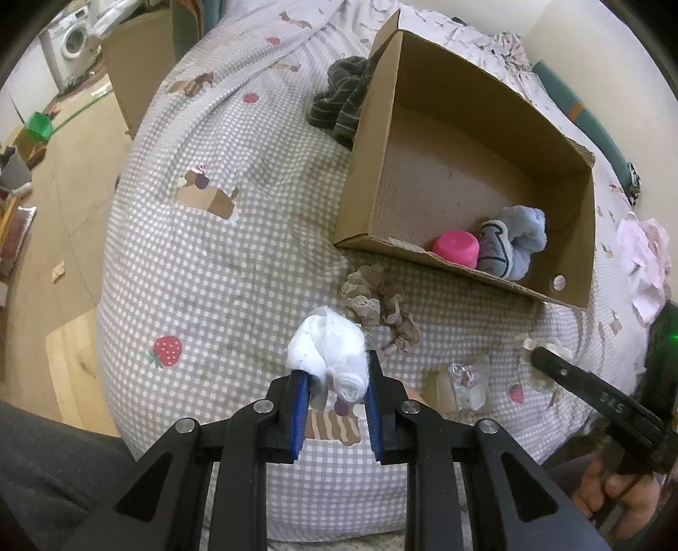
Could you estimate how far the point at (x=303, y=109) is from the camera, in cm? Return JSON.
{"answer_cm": 26.8}
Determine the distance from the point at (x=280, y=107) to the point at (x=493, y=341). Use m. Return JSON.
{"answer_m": 0.358}
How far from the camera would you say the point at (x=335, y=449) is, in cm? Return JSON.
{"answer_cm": 15.8}
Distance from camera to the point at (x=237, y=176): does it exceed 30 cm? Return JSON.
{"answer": false}
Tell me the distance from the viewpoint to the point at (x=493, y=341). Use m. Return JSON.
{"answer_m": 0.226}
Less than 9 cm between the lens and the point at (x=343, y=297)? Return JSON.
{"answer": false}
